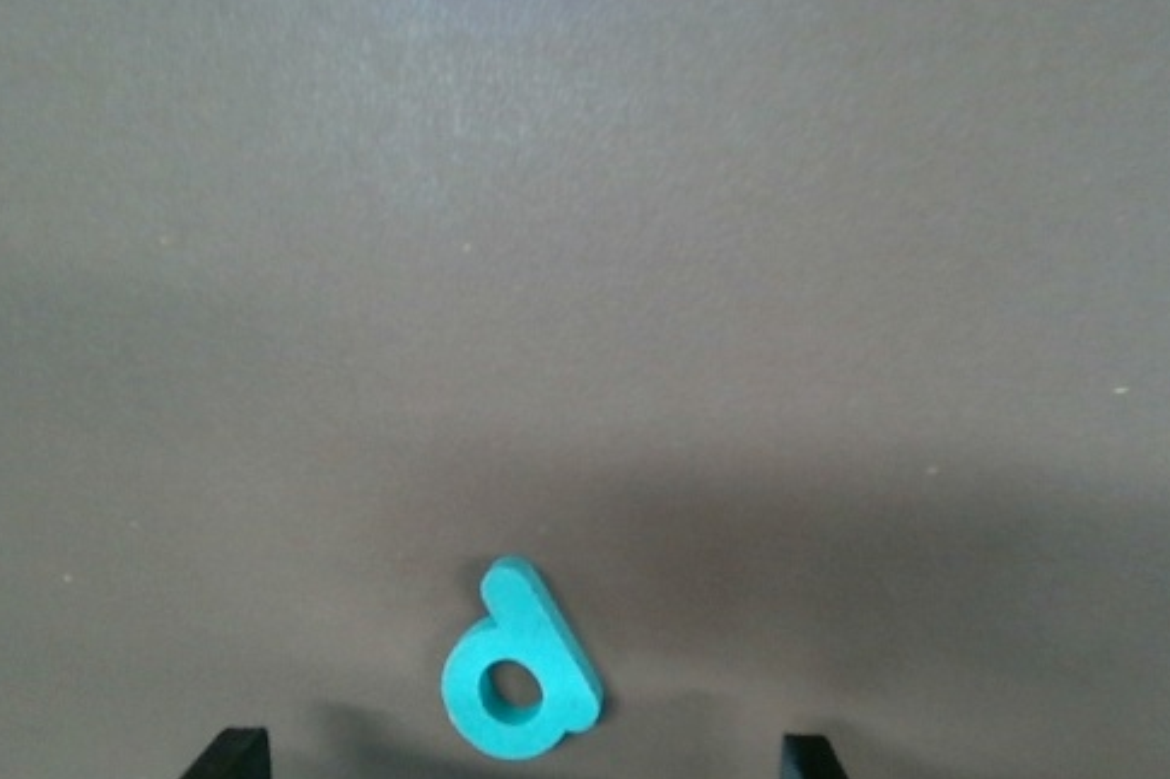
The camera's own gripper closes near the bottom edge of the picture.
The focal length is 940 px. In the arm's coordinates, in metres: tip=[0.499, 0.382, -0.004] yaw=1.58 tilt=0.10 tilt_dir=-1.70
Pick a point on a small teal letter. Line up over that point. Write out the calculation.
Small teal letter: at (522, 633)
Where the gripper would land: (533, 760)
Gap right in the picture ~ -0.001 m
Gap up in the picture ~ 0.025 m
Picture right, in the arm's axes = (cos(yaw), sin(yaw)) = (cos(1.58), sin(1.58)) = (-0.009, 1.000)
Picture up, in the arm's axes = (-sin(yaw), cos(yaw)) = (-1.000, -0.009)
Move = gap right * picture right + gap up * picture up = -0.001 * (-0.009, 1.000) + 0.025 * (-1.000, -0.009) = (-0.025, -0.001) m
New position = tip + move = (0.499, 0.382) + (-0.025, -0.001) = (0.474, 0.381) m
Distance to move = sqrt((-0.025)**2 + (-0.001)**2) = 0.025 m
Lined up already (within 0.02 m)? 0.025 >= 0.02, so no
